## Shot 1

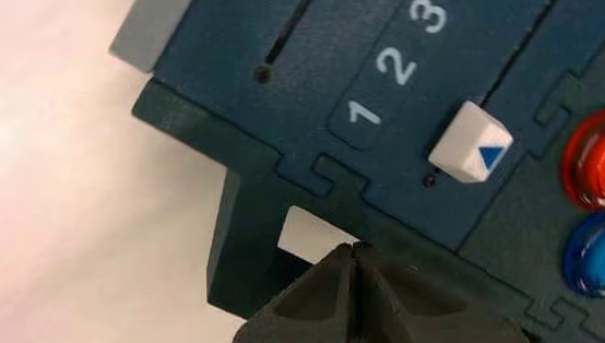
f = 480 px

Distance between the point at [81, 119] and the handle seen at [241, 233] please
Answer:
0.099m
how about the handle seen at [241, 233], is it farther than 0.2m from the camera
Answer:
No
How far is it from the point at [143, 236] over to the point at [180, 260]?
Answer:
0.020m
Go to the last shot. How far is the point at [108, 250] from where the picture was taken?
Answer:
0.206m
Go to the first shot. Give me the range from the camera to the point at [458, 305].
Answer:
0.091m
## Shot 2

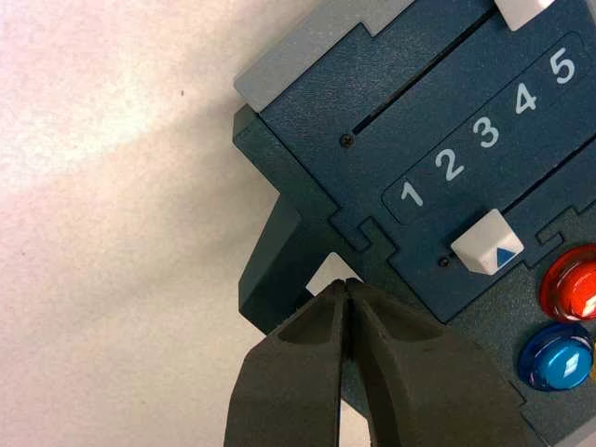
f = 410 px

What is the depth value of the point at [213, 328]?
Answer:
0.227m
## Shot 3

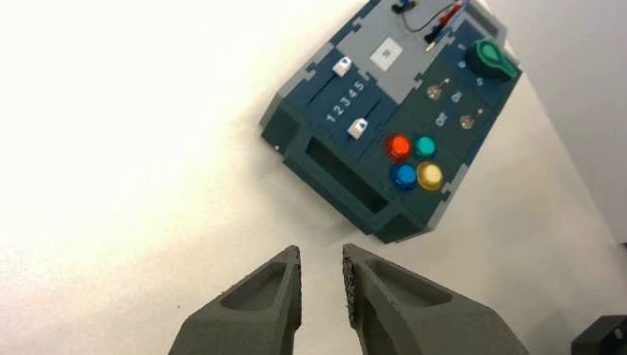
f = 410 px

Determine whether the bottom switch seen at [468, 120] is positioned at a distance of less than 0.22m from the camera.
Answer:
No
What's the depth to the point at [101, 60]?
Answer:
0.447m
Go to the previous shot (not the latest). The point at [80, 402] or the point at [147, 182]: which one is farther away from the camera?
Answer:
The point at [80, 402]
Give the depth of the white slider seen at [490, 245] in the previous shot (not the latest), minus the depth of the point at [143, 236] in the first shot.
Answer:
-0.080m
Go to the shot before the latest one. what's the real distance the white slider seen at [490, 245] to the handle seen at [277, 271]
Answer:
0.069m
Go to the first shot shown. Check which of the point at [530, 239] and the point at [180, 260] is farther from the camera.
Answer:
The point at [180, 260]
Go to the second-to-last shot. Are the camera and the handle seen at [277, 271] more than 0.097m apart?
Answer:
Yes
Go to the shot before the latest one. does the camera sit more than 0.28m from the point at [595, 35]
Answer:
No
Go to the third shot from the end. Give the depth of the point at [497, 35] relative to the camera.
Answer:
0.122m
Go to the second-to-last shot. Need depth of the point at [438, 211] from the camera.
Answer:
0.132m
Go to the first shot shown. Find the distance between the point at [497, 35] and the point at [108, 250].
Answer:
0.173m
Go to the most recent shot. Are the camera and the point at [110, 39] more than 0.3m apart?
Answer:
Yes
